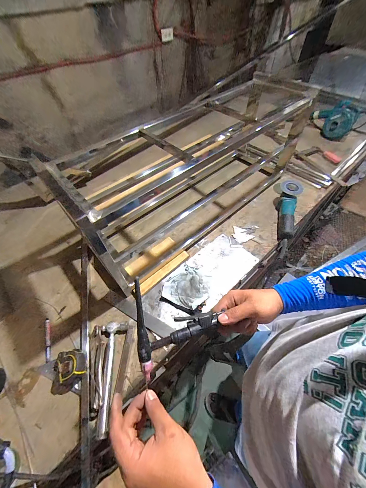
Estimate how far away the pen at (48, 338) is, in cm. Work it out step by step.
Edge pixels: (47, 318), (48, 362)
Actual span across the line of sight ≈ 13.9 cm
Span in pixels = √((48 - 47)² + (362 - 318)²) = 44 px
Focal length ≈ 200 px
Distance = focal length · actual span / span in pixels = 200 · 13.9 / 44 = 63.2 cm
